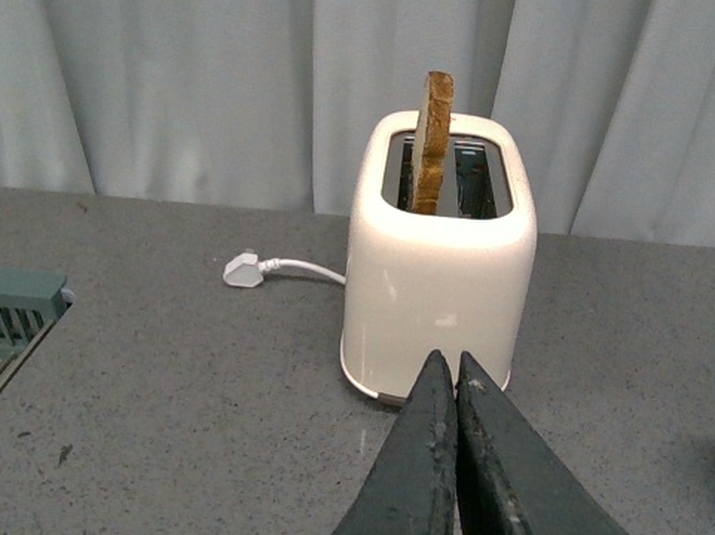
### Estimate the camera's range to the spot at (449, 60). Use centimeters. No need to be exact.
Roughly 59 cm from the viewpoint.

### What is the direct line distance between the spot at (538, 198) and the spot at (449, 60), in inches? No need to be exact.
Roughly 8 in.

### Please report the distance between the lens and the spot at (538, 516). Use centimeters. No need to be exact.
6 cm or so.

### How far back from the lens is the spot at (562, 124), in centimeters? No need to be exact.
The camera is 62 cm from the spot at (562, 124).

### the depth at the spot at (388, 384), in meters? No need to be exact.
0.44 m.

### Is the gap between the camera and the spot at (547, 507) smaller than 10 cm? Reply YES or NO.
YES

